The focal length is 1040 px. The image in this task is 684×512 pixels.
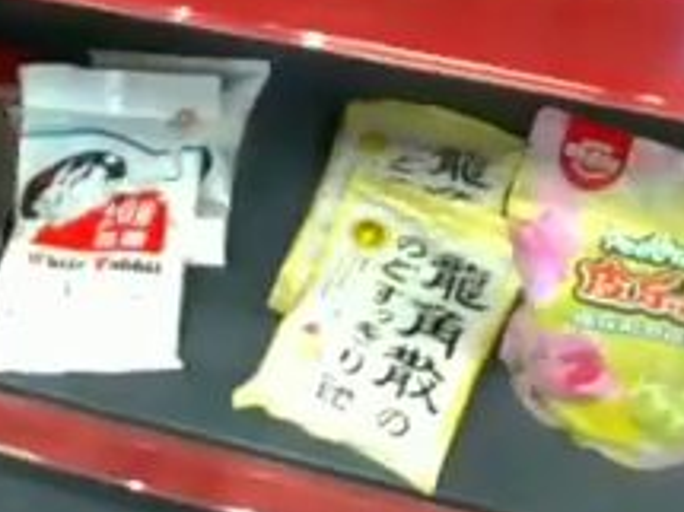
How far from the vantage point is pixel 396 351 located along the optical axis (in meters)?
0.648

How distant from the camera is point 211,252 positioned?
2.262 feet

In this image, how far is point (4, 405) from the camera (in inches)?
26.23

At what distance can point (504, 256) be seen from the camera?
0.691 meters

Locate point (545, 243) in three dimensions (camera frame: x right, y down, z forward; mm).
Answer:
(107, -7, 558)

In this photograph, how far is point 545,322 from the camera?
1.929ft

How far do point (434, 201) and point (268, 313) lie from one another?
13.4 cm

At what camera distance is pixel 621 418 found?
605mm

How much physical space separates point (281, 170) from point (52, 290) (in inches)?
7.23

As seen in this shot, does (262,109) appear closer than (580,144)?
No

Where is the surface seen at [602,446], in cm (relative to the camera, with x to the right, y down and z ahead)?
(15.2, 11.2, 62.8)

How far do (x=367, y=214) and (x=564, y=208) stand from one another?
0.182 metres

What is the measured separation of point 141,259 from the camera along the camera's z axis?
67.1 cm

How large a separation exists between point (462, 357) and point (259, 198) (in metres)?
0.189

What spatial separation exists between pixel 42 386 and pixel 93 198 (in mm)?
124

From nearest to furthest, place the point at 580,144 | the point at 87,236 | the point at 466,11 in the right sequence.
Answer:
1. the point at 466,11
2. the point at 580,144
3. the point at 87,236

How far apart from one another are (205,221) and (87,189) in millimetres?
81

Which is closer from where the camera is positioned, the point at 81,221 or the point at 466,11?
the point at 466,11

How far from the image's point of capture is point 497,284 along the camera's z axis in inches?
26.62

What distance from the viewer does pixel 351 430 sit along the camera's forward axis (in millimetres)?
627

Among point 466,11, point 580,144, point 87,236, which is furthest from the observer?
point 87,236

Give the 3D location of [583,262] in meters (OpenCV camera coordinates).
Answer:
(0.126, 0.003, 0.554)
